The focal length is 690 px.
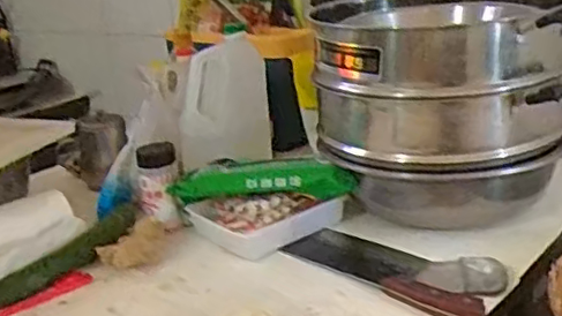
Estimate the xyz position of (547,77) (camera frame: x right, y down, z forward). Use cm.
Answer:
(31.2, -9.4, 81.5)

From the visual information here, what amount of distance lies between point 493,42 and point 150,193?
0.50 metres

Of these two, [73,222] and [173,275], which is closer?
[173,275]

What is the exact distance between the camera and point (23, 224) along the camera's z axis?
0.91 meters

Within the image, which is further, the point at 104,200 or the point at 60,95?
the point at 60,95

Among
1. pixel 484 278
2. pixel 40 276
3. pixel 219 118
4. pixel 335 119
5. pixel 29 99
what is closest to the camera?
pixel 484 278

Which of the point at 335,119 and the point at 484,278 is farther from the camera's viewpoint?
the point at 335,119

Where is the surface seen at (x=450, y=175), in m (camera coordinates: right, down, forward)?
(0.219, 0.023, 0.897)

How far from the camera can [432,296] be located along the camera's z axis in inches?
28.92

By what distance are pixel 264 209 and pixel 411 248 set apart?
0.20 m

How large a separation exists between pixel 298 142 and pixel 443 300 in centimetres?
51.7

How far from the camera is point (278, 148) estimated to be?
3.881 feet

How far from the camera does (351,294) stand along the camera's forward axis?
759 mm

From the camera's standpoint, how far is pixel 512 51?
847 millimetres

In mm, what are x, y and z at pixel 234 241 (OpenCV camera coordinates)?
(-60, 109, 902)

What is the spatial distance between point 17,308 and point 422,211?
518 millimetres

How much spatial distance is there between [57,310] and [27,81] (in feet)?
4.20

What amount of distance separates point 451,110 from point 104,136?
23.03 inches

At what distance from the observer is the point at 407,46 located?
891 millimetres

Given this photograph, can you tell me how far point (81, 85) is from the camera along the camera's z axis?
7.112 feet

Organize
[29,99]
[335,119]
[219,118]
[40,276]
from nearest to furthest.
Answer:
[40,276] < [335,119] < [219,118] < [29,99]

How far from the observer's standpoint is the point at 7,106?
1881 millimetres

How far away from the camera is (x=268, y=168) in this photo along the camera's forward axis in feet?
3.10
